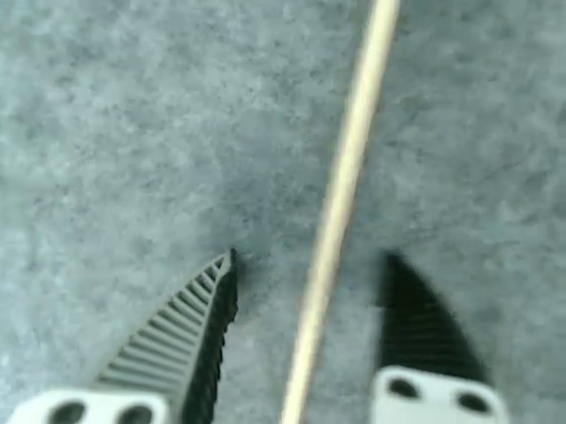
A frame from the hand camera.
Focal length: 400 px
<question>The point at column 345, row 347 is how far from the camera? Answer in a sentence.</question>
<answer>The camera sees the point at column 345, row 347 at a depth of 14.1 centimeters.</answer>
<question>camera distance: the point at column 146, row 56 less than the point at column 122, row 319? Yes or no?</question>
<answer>Yes</answer>
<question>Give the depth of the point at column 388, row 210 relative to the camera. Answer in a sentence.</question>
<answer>The point at column 388, row 210 appears at a camera distance of 12.4 centimeters.</answer>
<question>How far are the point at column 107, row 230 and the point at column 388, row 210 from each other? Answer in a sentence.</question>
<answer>The Euclidean distance from the point at column 107, row 230 to the point at column 388, row 210 measures 8.7 centimeters.</answer>
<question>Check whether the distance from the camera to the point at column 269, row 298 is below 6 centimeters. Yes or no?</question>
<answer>No</answer>
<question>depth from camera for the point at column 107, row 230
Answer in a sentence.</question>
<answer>Seen from the camera, the point at column 107, row 230 lies at a depth of 12.6 centimeters.</answer>
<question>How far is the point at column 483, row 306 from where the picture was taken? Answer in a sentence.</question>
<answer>The camera is separated from the point at column 483, row 306 by 13.6 centimeters.</answer>
